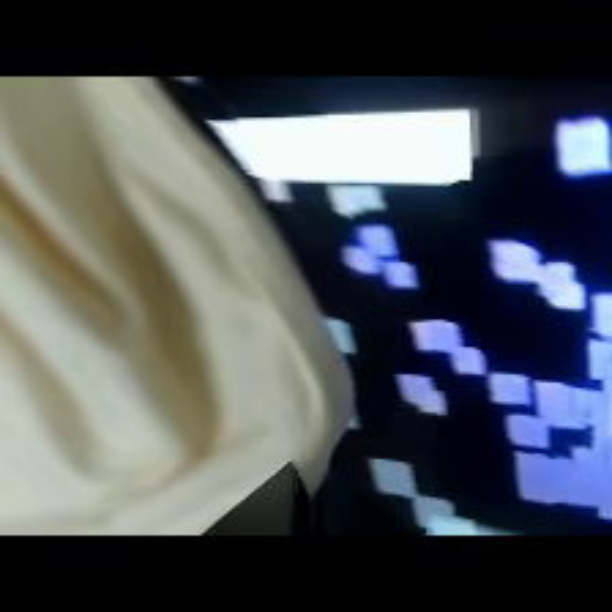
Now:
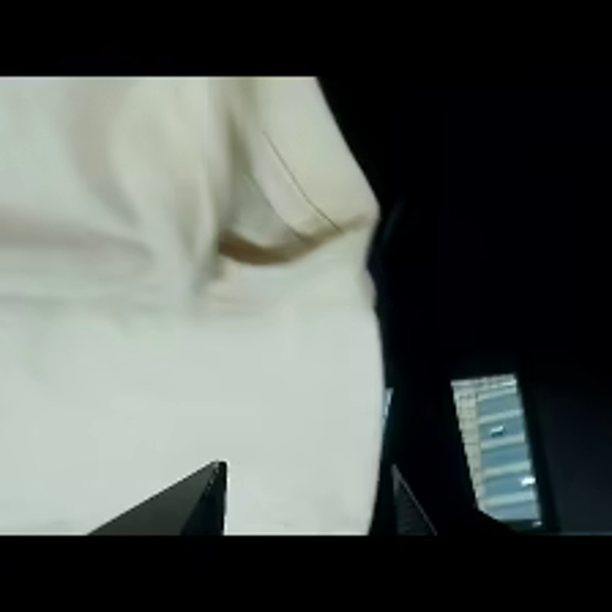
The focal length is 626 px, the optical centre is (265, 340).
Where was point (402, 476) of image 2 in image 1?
on the gripper
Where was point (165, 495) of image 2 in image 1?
on the gripper
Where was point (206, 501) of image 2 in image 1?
on the gripper
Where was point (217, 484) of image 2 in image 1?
on the gripper
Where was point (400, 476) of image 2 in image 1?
on the gripper
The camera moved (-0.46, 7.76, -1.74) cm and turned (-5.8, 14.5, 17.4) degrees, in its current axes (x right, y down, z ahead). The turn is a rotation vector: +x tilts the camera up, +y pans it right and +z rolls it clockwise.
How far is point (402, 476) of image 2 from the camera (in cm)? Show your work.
In image 1: it moves with the camera, so can't triangulate
Depth ≈ 18.2 cm
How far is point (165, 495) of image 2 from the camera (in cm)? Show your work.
In image 1: it moves with the camera, so can't triangulate
Depth ≈ 16.0 cm
